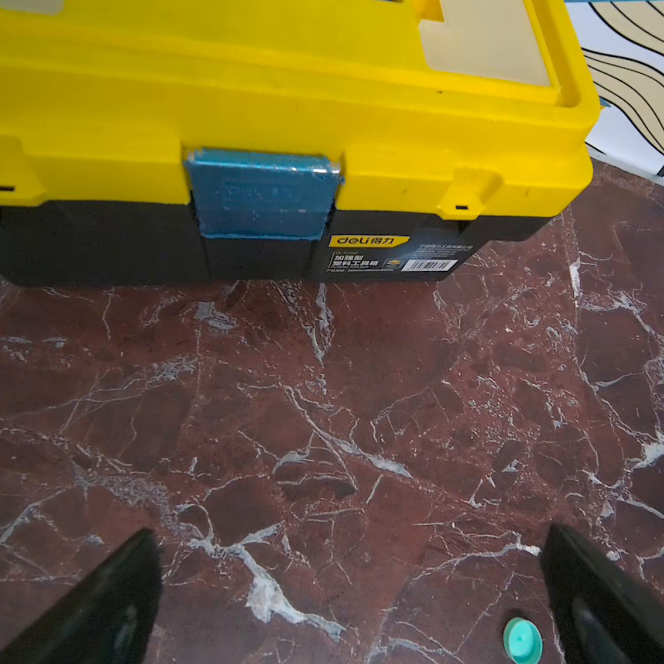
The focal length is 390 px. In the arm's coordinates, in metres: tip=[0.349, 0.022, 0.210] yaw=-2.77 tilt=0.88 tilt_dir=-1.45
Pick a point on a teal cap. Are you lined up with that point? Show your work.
Teal cap: pixel (523, 643)
Going straight down, the gripper lands at: (272, 505)
Offset right in the image ≈ 0.182 m
Offset up in the image ≈ -0.087 m
Image right, in the arm's axes = (cos(yaw), sin(yaw)) = (cos(-2.77), sin(-2.77)) = (-0.932, -0.363)
Image up, in the arm's axes = (-sin(yaw), cos(yaw)) = (0.363, -0.932)
Move = offset right · image right + offset up · image up = 0.182 · (-0.932, -0.363) + (-0.087) · (0.363, -0.932) = (-0.201, 0.015) m
Target = tip + move = (0.349, 0.022) + (-0.201, 0.015) = (0.148, 0.037) m
Distance to move = √((-0.201)² + 0.015²) = 0.202 m
Lined up (within 0.02 m)? 0.202 ≥ 0.02, so no
